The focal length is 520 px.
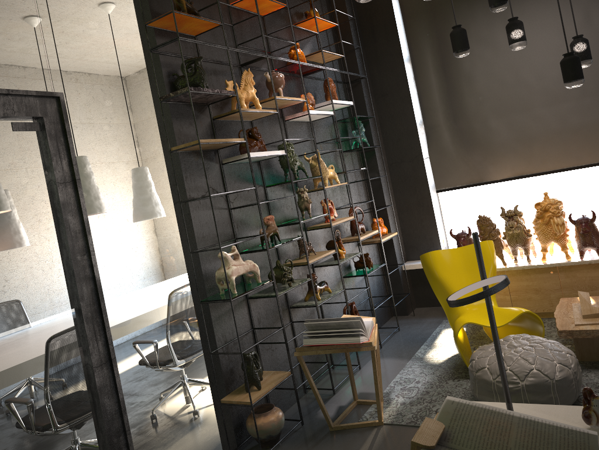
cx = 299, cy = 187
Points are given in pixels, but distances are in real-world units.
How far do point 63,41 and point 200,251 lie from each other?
1479mm

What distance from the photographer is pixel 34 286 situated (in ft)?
8.47

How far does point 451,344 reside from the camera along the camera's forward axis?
4663 mm

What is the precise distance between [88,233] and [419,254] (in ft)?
13.6

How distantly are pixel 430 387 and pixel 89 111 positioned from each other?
10.0 feet

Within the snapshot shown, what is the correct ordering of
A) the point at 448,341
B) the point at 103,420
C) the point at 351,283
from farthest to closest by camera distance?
the point at 351,283 > the point at 448,341 > the point at 103,420

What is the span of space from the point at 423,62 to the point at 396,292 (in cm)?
261

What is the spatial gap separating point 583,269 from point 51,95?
14.7 feet

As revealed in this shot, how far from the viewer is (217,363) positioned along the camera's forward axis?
137 inches

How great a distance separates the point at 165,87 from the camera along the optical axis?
11.4 feet

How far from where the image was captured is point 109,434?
108 inches

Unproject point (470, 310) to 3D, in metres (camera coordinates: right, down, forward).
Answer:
(1.41, 1.02, 4.29)

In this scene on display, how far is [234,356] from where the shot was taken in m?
3.60

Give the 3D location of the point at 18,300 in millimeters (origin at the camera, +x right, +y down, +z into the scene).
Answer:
(-1359, 548, 2502)

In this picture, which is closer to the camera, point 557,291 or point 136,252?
point 136,252

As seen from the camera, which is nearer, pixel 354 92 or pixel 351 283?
pixel 351 283

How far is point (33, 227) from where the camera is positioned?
263 cm

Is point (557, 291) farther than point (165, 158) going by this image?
Yes

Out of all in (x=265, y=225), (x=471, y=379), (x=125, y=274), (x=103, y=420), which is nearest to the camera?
(x=103, y=420)

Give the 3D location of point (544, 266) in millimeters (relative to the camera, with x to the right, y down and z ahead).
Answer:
(2260, 725, 4766)

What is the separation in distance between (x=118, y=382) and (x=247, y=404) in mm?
855

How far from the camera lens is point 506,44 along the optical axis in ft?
17.5

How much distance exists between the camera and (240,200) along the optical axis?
13.0ft
